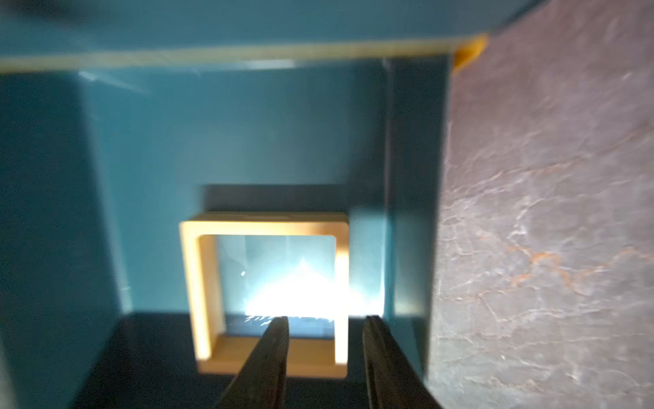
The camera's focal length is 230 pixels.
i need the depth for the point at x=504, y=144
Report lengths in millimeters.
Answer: About 130 mm
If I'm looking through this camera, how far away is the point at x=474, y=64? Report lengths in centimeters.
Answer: About 12.4 cm
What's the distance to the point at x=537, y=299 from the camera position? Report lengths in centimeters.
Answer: About 14.3 cm
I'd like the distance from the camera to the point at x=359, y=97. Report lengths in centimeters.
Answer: About 12.4 cm
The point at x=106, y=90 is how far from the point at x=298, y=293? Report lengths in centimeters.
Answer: About 15.8 cm
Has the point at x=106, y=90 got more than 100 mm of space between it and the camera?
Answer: Yes
